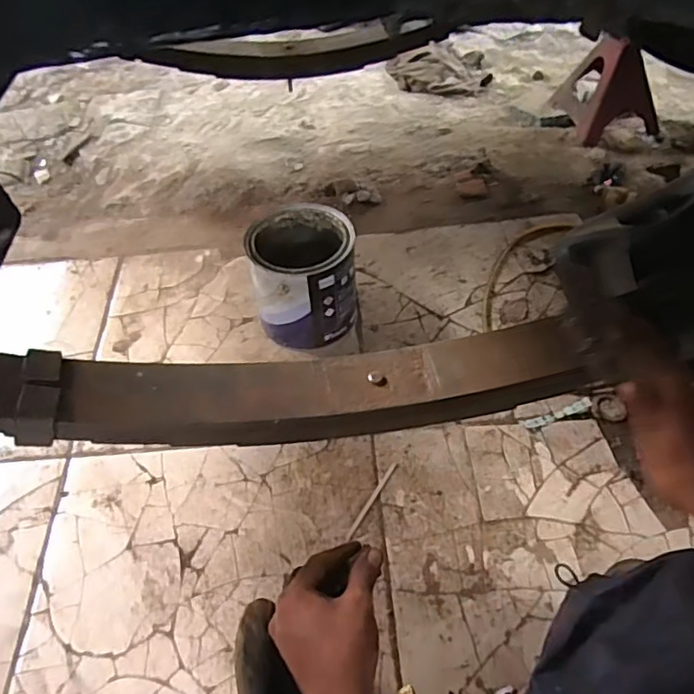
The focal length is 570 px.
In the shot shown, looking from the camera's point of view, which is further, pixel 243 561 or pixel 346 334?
pixel 346 334

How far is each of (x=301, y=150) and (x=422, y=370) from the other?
2.444ft

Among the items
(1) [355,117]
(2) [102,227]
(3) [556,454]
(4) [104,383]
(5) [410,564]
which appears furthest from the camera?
(1) [355,117]

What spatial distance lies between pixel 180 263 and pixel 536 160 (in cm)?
66.2

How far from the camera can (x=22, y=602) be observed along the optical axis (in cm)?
61.1

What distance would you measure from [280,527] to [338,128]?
0.821 m

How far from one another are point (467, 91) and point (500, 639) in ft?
3.579

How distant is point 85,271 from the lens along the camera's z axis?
927 mm

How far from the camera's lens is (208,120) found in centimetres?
121.2

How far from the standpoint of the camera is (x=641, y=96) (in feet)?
3.362

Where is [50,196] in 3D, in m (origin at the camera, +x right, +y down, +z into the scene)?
(-0.559, -0.283, 1.074)

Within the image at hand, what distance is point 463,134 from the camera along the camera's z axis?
1114 mm

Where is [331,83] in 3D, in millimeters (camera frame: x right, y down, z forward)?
(-36, -603, 1314)

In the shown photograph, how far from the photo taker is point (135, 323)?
862 mm

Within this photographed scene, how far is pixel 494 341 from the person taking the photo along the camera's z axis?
0.516 m

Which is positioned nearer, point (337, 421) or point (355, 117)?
point (337, 421)

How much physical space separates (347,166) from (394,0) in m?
0.831

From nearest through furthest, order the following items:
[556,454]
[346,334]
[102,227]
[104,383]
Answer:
[104,383], [556,454], [346,334], [102,227]

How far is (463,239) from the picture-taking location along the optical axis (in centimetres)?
94.6

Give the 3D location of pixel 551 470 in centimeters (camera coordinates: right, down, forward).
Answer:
(24.9, 15.0, 70.0)

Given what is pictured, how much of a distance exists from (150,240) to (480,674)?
2.626 ft

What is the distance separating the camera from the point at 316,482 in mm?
700

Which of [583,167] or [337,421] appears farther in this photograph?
[583,167]
